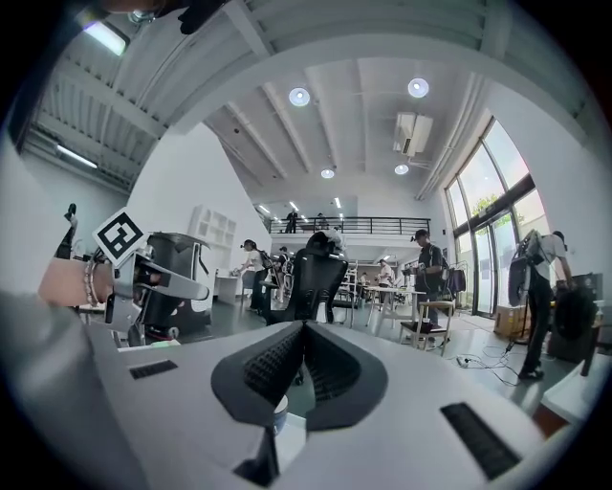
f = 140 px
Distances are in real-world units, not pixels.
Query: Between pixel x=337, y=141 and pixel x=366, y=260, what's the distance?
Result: 549.1 centimetres
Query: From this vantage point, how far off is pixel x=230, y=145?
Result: 476.8 centimetres
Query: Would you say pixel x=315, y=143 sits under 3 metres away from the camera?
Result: no
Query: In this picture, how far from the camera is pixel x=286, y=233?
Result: 651.3 centimetres
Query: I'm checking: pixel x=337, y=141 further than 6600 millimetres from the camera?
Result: no
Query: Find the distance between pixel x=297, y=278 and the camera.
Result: 95.9 centimetres
